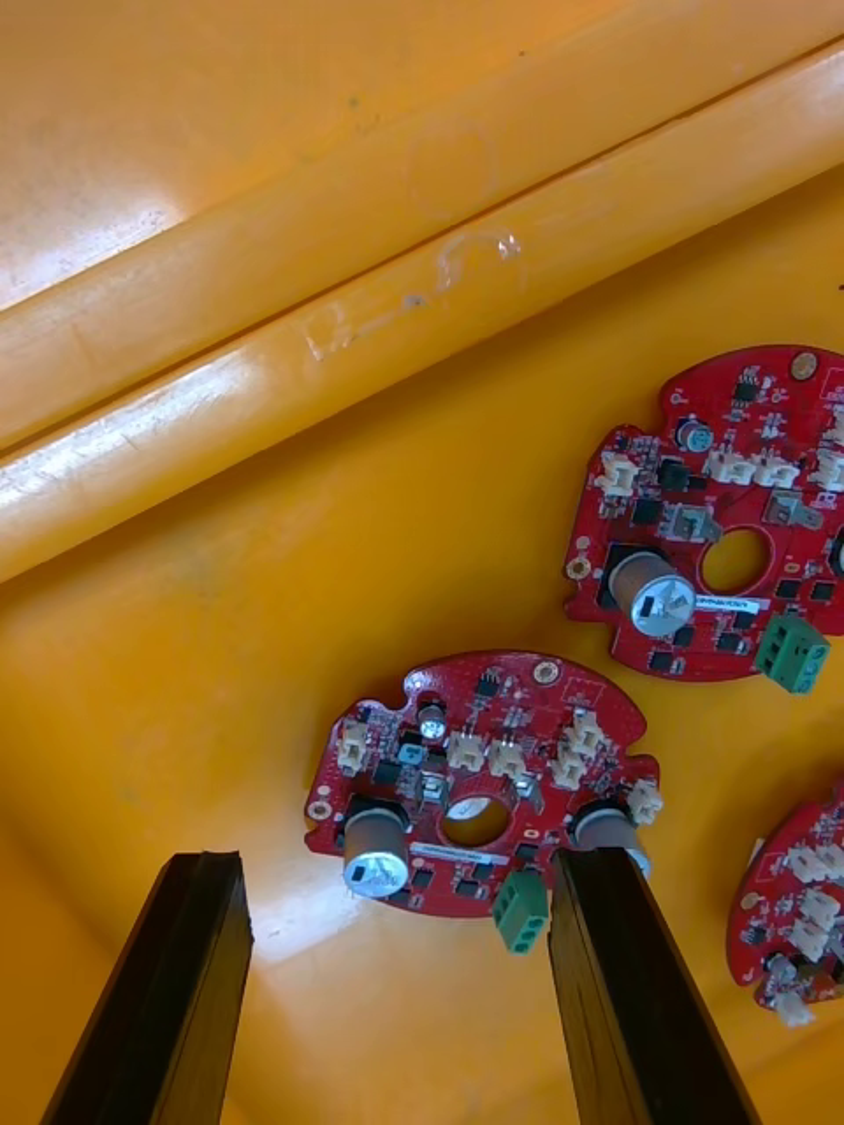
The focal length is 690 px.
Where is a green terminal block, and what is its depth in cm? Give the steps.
Location: (792, 654)
Opposite edges: (777, 681), (806, 623)
Apparent size = √((806 − 777)² + (681 − 623)²) = 65 px
Actual size ≈ 1.7 cm
Depth = focal length × actual size ÷ apparent size = 690 × 1.7 ÷ 65 = 18.0 cm
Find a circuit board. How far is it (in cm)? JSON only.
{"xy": [772, 440], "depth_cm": 16.4}
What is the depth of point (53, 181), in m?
0.141
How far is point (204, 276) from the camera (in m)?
0.092
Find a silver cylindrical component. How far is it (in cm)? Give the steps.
Location: (649, 591)
Opposite edges: (620, 562), (682, 624)
Apparent size = √((682 − 620)² + (624 − 562)²) = 88 px
Actual size ≈ 2.0 cm
Depth = focal length × actual size ÷ apparent size = 690 × 2.0 ÷ 88 = 15.7 cm
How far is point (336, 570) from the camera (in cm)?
17.0
